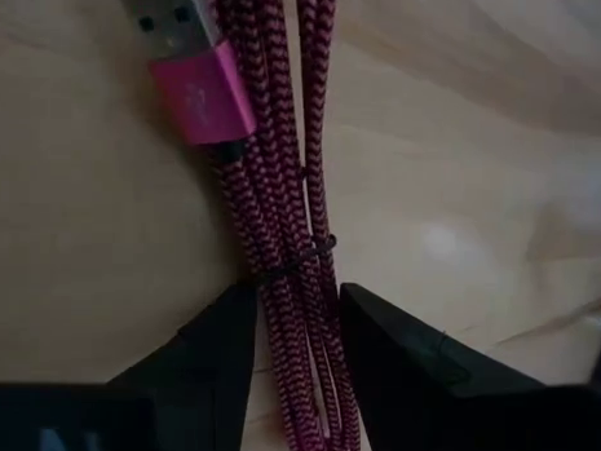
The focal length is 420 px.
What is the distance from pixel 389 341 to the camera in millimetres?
75

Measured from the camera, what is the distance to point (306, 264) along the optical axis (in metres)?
0.10

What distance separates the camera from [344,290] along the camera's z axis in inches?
3.91

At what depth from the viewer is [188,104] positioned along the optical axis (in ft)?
0.23

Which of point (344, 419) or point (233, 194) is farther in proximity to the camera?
point (344, 419)

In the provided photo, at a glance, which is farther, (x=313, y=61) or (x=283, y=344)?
(x=283, y=344)

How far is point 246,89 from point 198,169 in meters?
0.02

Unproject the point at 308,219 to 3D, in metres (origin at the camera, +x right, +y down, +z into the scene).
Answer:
(0.002, -0.001, 0.096)

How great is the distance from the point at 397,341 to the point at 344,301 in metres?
0.03

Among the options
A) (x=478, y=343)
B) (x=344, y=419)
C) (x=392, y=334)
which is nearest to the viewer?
(x=392, y=334)

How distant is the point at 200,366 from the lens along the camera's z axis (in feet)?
0.20

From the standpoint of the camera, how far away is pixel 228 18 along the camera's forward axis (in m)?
0.07

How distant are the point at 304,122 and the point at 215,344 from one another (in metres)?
0.05

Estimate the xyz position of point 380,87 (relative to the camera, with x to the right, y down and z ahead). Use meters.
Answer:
(0.017, -0.030, 0.094)

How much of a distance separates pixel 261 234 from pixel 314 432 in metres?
0.06

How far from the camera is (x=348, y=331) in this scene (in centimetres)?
9.8

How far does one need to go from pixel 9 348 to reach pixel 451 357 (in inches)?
2.81

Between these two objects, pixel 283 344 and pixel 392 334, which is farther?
pixel 283 344

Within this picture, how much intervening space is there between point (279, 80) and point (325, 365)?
0.07 m

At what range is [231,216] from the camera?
0.08 metres

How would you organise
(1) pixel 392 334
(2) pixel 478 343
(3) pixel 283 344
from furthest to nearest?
(2) pixel 478 343, (3) pixel 283 344, (1) pixel 392 334

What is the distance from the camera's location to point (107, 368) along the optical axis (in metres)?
0.07

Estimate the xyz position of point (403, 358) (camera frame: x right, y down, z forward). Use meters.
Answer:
(0.017, 0.022, 0.070)
